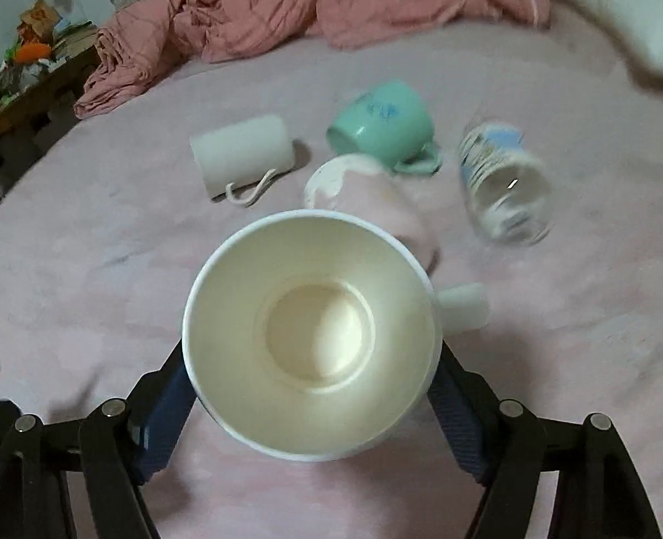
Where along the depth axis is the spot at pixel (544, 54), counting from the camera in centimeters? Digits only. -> 53.7
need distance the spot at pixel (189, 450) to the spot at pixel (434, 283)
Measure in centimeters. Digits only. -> 21.7
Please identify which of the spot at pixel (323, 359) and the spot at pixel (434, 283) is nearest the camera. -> spot at pixel (323, 359)
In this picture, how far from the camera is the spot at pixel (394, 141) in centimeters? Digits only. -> 31.2
